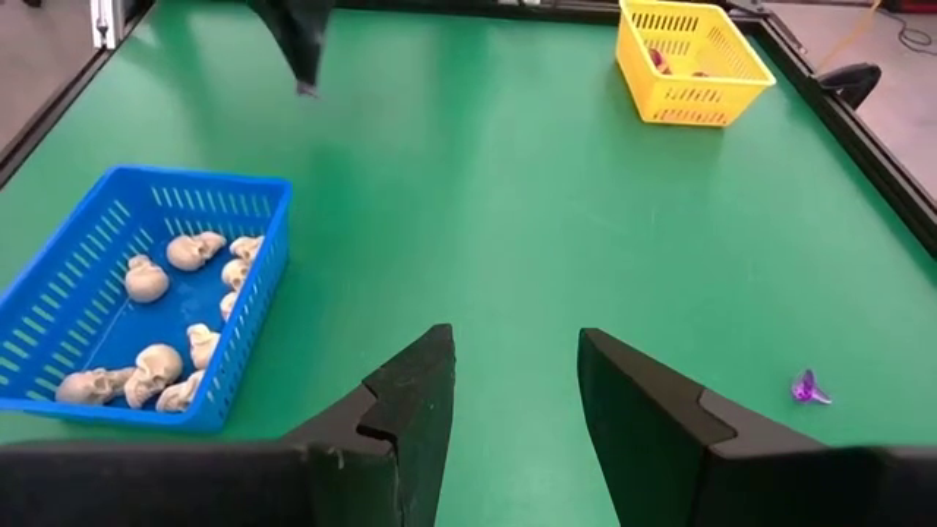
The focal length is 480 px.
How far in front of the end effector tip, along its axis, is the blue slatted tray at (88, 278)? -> 0.150 metres.
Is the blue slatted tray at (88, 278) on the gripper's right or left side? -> Left.
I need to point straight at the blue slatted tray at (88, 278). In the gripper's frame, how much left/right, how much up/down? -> Left 0.228 metres and down 0.044 metres.
